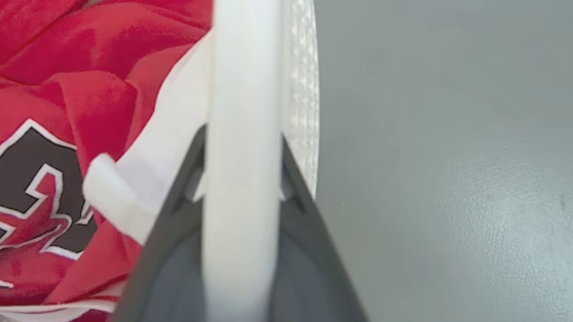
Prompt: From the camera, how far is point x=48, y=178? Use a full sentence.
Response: The range from the camera to point x=48, y=178 is 191 mm.

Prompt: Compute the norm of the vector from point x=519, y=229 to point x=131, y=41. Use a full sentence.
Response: distance from point x=519, y=229 to point x=131, y=41 is roughly 175 mm

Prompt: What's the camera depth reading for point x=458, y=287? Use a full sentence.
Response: Seen from the camera, point x=458, y=287 lies at a depth of 226 mm.

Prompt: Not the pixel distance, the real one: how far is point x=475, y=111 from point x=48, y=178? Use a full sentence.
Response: The Euclidean distance from point x=475, y=111 to point x=48, y=178 measures 176 mm.

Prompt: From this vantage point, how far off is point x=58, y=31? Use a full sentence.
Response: Point x=58, y=31 lies at roughly 209 mm from the camera.

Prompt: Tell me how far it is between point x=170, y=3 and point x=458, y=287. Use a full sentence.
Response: The direct distance between point x=170, y=3 and point x=458, y=287 works out to 171 mm.

